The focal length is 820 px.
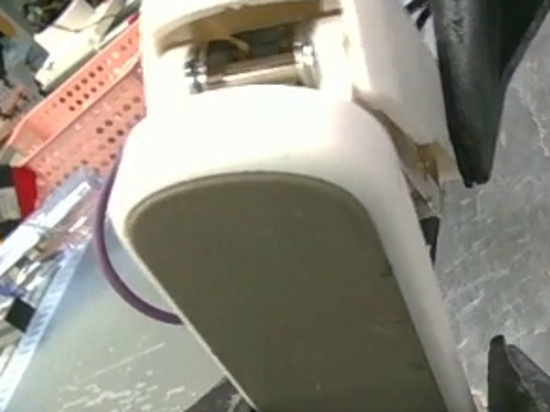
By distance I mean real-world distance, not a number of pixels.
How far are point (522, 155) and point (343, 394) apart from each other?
0.41m

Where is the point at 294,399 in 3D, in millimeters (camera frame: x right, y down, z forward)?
(3, 24, 100)

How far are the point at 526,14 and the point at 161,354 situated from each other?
0.50 metres

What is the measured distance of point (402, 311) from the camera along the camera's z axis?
86mm

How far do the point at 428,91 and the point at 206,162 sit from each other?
2.11 inches

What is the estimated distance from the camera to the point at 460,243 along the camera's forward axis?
0.47 metres

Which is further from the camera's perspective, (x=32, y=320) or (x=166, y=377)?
(x=32, y=320)

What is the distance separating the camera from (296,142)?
0.07 metres

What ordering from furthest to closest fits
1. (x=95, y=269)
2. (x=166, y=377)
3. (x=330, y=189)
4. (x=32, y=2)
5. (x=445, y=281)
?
(x=32, y=2) > (x=95, y=269) > (x=166, y=377) > (x=445, y=281) > (x=330, y=189)

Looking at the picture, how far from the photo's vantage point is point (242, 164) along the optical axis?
7.3 cm

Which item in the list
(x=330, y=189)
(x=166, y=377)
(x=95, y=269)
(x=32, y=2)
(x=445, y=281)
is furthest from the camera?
(x=32, y=2)

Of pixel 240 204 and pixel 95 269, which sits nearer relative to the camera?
pixel 240 204

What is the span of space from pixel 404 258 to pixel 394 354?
0.01 m

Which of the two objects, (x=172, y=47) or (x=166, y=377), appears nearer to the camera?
(x=172, y=47)

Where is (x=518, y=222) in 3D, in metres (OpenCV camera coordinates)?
(0.137, 0.009, 0.442)

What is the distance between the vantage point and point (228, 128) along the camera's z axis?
0.07 metres

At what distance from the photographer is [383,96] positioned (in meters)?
0.09

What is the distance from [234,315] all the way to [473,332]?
13.46 inches

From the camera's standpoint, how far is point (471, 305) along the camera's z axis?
0.42m

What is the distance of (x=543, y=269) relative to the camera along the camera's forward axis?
404mm

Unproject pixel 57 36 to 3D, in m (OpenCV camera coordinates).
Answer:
(-0.355, -0.280, 1.454)

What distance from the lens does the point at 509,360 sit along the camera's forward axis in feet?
0.41

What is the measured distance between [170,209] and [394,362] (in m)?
0.03
